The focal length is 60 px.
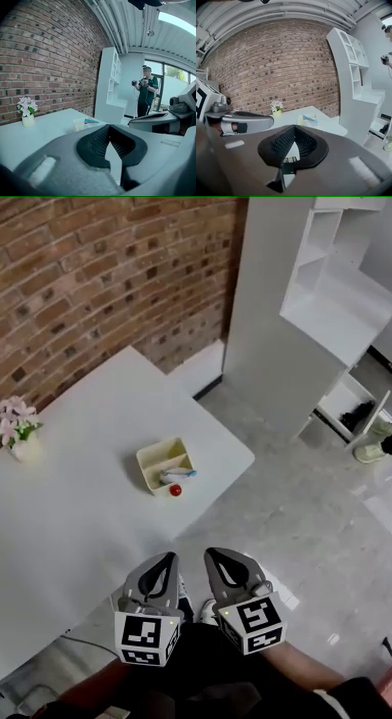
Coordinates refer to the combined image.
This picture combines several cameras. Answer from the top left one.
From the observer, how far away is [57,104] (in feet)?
2.02

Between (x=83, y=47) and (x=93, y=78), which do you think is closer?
(x=83, y=47)

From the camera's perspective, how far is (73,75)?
0.71 metres

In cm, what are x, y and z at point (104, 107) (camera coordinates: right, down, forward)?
(12.8, 19.1, 111.1)

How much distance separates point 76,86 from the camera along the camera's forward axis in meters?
0.80

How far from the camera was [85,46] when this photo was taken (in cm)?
71.1

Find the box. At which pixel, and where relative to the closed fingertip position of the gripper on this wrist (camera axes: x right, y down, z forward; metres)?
(82, 123), offset (-0.111, 0.081, 0.186)

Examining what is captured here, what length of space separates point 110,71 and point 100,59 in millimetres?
424

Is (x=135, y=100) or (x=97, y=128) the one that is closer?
(x=97, y=128)

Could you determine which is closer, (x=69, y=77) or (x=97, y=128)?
(x=97, y=128)

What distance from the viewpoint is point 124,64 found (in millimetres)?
1845

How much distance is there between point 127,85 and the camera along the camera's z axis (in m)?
1.88

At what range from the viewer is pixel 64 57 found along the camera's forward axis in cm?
54.3

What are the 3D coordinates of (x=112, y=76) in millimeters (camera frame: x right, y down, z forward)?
(285, -426, 1081)

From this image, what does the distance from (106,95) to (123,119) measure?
2.320ft

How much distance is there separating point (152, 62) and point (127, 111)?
2.37 metres

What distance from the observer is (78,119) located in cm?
32.8

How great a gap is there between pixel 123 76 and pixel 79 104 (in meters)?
1.83
